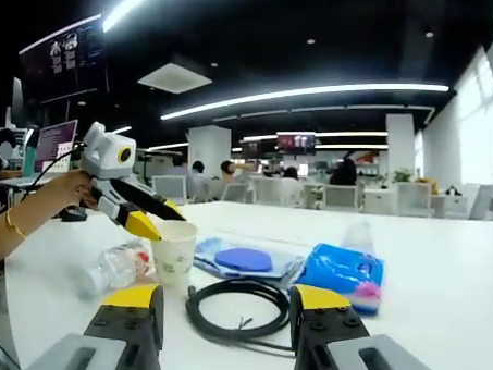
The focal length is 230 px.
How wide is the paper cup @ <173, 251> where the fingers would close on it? 0.06 metres
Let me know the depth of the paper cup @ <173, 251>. 0.30 metres
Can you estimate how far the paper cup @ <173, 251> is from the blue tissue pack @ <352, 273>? 0.24 metres
